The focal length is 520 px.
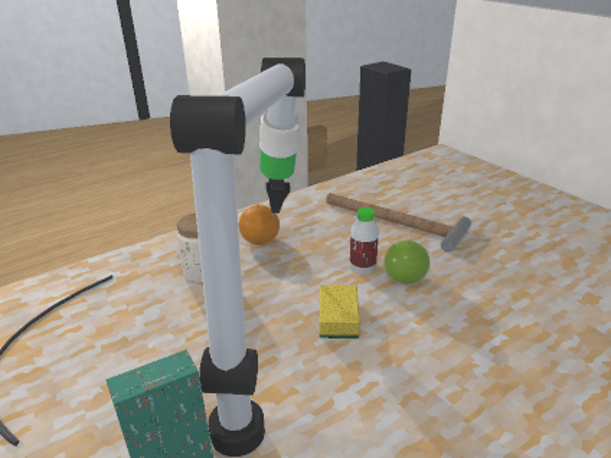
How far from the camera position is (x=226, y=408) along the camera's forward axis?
0.608 metres

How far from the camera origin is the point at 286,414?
2.264ft

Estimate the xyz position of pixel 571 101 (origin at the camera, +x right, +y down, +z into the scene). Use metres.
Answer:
(0.595, -0.285, 1.165)

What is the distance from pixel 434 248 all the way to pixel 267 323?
38.8 centimetres

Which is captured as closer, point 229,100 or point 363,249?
point 229,100

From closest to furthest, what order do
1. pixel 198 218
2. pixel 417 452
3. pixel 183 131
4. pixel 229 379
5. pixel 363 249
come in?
pixel 183 131, pixel 198 218, pixel 229 379, pixel 417 452, pixel 363 249

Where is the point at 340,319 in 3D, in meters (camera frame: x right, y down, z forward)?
(0.055, 0.140, 0.802)

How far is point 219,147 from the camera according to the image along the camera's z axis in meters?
0.475

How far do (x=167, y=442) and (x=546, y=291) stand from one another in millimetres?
686

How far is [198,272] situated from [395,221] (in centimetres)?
43.5

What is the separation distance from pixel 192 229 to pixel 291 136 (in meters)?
0.245

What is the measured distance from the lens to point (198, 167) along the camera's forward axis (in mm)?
488

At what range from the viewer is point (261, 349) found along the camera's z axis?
2.615 feet

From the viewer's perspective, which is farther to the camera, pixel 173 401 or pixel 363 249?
pixel 363 249

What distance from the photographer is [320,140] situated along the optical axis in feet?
9.582

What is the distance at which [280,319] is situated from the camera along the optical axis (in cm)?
85.8

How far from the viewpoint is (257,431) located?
2.066 feet
